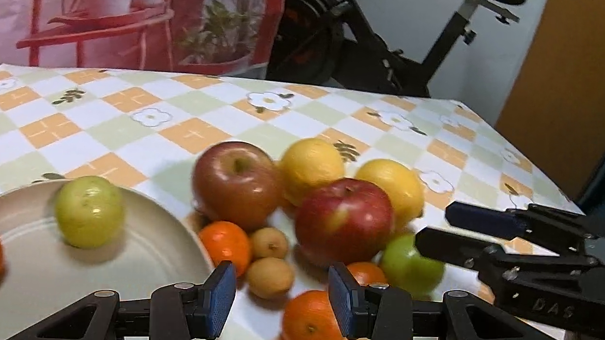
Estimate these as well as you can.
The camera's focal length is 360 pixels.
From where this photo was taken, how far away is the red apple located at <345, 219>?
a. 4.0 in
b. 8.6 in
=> b. 8.6 in
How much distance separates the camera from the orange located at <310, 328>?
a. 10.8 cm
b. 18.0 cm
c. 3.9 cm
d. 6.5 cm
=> b. 18.0 cm
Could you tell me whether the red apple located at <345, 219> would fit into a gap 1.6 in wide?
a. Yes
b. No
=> b. No
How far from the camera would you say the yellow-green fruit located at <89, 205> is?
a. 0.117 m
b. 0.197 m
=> b. 0.197 m
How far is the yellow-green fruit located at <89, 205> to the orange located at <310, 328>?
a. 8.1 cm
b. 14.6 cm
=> b. 14.6 cm
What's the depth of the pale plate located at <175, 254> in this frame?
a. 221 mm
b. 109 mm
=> a. 221 mm
